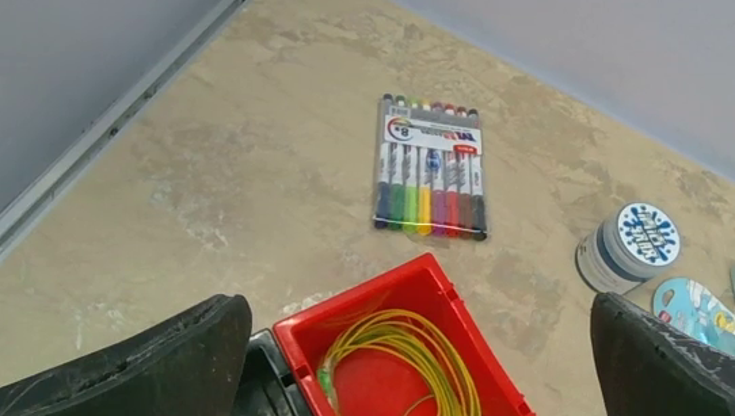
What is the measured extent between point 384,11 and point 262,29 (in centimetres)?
13.1

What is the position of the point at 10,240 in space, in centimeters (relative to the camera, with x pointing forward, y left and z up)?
(45.9, 25.6, -2.4)

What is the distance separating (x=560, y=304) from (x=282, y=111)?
301 mm

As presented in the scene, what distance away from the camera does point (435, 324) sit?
41.6 centimetres

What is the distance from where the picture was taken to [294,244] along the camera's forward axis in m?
0.482

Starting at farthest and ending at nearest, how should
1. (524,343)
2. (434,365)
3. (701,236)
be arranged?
(701,236) → (524,343) → (434,365)

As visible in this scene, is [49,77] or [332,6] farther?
[332,6]

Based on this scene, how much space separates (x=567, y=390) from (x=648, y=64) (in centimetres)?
33.0

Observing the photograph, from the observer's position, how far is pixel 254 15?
1.932ft

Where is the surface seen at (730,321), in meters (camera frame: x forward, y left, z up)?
(0.506, -0.342, -0.108)

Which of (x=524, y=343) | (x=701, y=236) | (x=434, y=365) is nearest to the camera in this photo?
(x=434, y=365)

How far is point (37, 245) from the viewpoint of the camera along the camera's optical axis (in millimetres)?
451

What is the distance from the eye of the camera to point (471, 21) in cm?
61.5

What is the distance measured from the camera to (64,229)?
1.507 ft

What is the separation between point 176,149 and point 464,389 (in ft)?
0.990

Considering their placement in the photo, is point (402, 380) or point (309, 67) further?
point (309, 67)

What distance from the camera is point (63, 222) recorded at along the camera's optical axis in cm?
46.2

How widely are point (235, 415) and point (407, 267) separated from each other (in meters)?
0.155

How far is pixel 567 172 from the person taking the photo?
563 mm

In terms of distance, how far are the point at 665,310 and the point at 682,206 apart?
0.128 m

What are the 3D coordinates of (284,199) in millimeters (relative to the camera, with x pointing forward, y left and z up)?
(499, 67, 7)

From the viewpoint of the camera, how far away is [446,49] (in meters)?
0.613

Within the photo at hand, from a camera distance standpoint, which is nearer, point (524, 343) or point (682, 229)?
point (524, 343)
